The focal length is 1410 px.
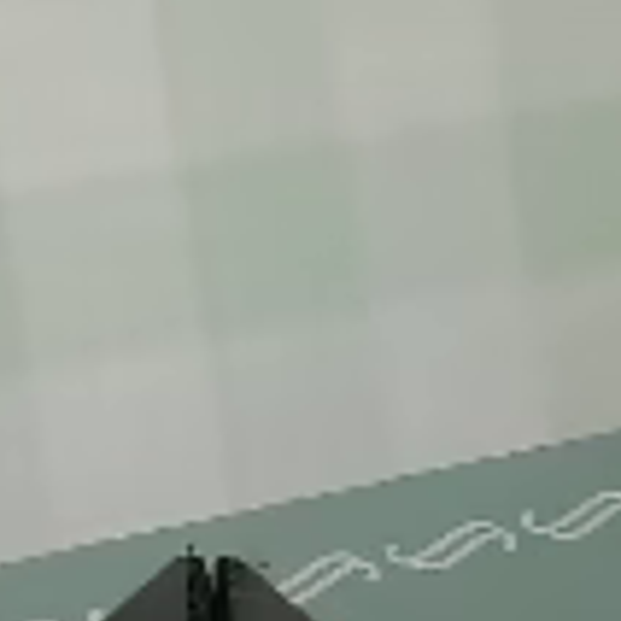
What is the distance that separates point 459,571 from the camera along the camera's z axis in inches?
13.22

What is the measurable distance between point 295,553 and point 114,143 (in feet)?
0.334

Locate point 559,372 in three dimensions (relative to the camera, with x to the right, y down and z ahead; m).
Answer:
(0.060, 0.015, 0.344)

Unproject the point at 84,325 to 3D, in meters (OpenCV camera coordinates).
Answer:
(-0.050, 0.003, 0.308)

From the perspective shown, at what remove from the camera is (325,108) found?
32.5 centimetres

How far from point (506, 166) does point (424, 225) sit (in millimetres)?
25

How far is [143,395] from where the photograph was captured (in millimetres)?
312

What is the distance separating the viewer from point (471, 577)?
33.7 centimetres

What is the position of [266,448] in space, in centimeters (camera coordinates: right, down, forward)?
(-1.0, 3.2, 32.1)

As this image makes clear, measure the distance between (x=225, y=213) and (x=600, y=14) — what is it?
0.345 feet

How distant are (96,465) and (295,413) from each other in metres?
0.048

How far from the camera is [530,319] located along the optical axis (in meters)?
0.342

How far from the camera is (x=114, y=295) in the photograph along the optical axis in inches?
12.22

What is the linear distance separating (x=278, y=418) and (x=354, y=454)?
2.0 centimetres

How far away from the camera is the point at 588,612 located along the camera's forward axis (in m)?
0.346

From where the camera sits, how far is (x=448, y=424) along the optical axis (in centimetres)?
33.5

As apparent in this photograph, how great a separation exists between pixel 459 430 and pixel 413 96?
7.9 centimetres

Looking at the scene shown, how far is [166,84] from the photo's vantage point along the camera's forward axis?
31.4cm
